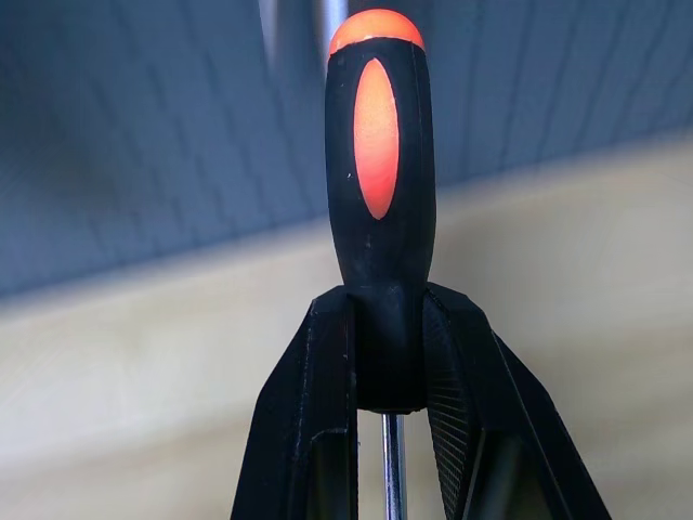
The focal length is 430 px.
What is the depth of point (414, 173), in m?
0.089
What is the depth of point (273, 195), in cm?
27.7
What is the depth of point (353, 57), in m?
0.090
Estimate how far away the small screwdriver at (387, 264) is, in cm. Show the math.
Physical size ≈ 1.9 cm
Edges: (340, 266), (428, 263)
Size in the image = sqrt((428 - 340)^2 + (266 - 263)^2) = 88 px
Distance = focal length * physical size / size in the image = 430 * 1.9 / 88 = 9.3 cm
